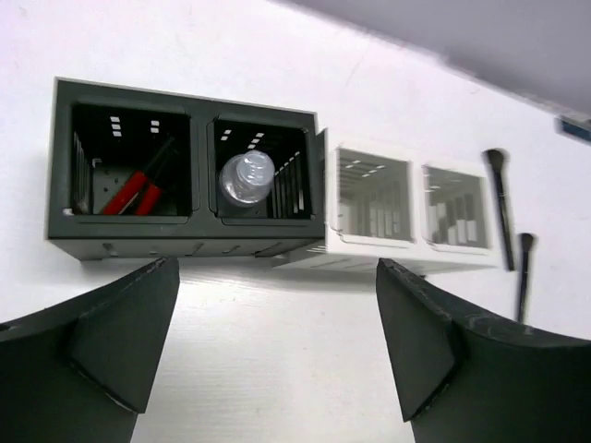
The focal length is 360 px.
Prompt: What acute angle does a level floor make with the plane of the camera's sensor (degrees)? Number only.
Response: 26

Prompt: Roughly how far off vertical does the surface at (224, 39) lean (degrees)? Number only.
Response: 90

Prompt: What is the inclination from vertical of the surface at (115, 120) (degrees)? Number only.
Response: 2

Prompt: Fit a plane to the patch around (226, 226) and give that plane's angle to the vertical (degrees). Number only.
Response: 84

